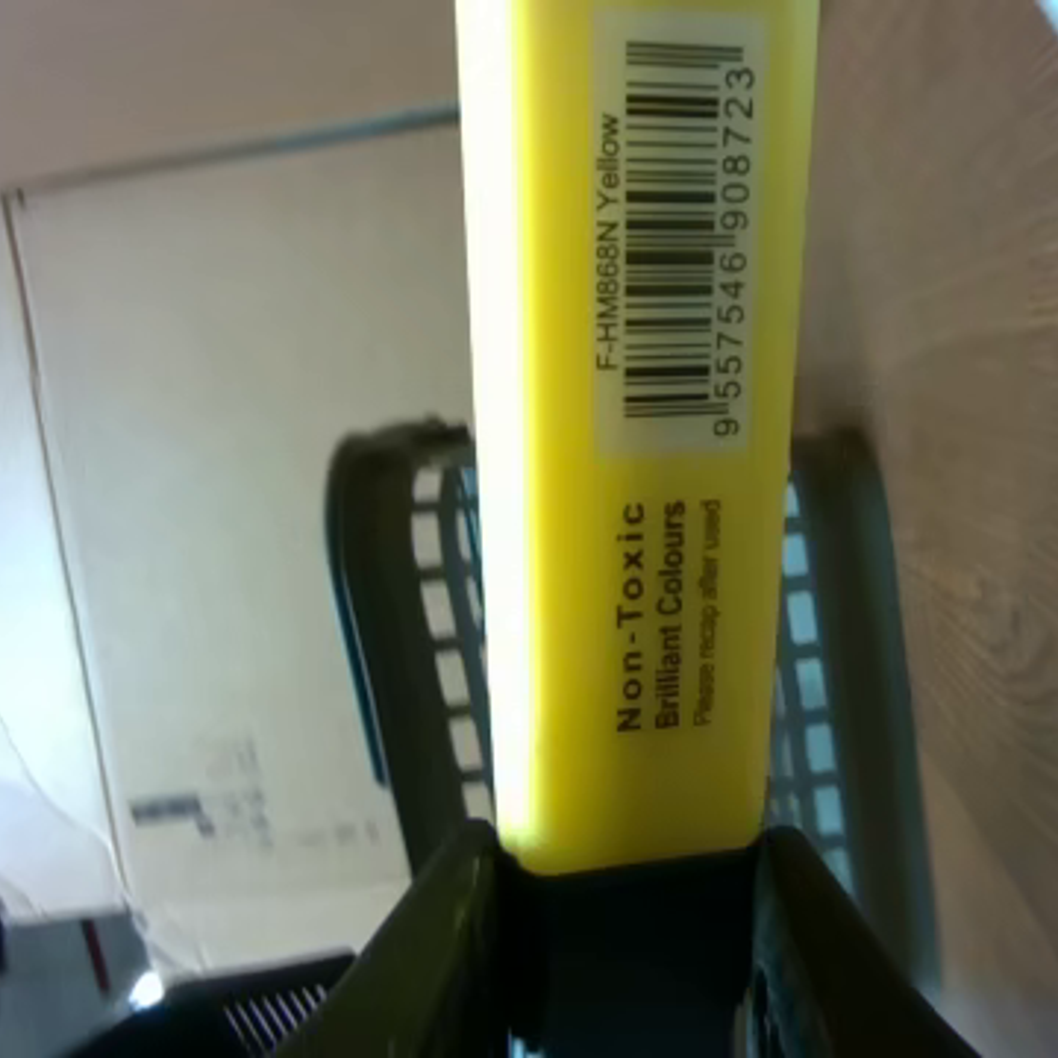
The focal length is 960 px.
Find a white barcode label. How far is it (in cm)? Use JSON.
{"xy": [674, 60], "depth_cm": 6.6}
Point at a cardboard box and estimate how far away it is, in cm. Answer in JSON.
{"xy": [154, 327], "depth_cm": 82.6}
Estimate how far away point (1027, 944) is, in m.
0.350
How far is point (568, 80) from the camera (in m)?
0.065
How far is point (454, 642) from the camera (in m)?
0.493
